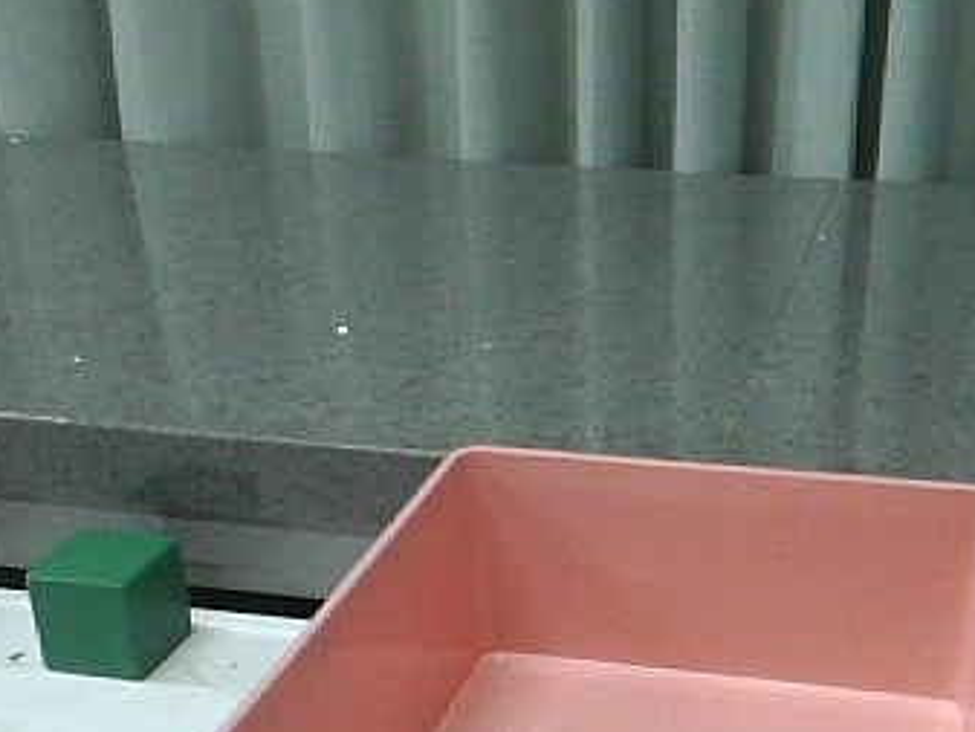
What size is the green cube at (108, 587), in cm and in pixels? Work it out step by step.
Physical span ~ 6.7 cm
Edges: (108, 530), (108, 675)
Apparent span = 675 - 530 = 145 px
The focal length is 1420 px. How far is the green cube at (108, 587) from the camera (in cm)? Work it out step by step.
Distance = focal length * physical span / apparent span = 1420 * 6.7 / 145 = 65.6 cm
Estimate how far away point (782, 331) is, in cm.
79.9
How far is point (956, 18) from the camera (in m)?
1.111
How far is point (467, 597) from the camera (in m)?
0.623
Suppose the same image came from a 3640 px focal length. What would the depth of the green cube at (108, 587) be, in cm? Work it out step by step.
Distance = focal length * physical span / apparent span = 3640 * 6.7 / 145 = 168.2 cm
